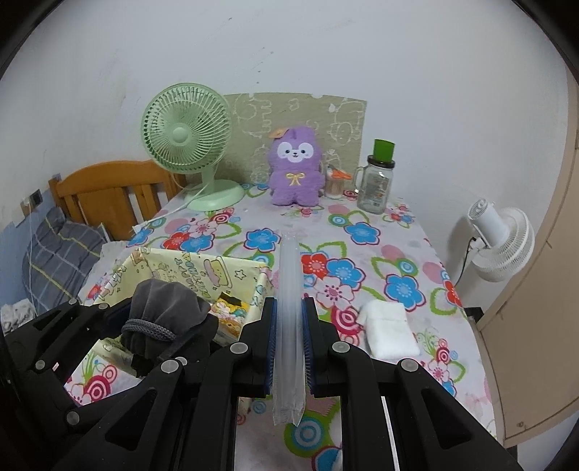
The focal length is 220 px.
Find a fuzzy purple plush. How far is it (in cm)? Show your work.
Location: (294, 157)
Edge pixels: (270, 167), (319, 166)
Apparent span = √((319 - 270)² + (167 - 166)²) = 49 px
Real span ≈ 12.5 cm
Depth = focal length · real span / apparent span = 220 · 12.5 / 49 = 56.1 cm
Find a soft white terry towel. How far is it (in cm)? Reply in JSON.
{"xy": [389, 334], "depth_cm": 25.3}
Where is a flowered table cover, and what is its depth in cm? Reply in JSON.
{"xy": [358, 257], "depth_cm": 41.4}
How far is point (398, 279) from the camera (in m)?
0.368
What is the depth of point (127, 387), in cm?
19.5
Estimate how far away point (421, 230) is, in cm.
50.1
